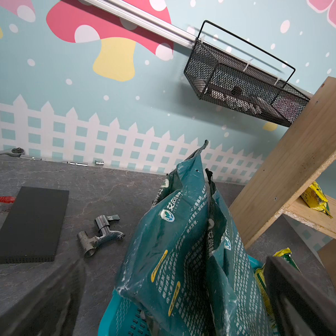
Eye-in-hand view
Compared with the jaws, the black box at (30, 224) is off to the left.
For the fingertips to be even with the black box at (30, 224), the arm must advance 22.8 centimetres.
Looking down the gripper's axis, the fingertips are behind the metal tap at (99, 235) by 26.4 centimetres.
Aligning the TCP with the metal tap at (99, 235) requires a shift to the left.
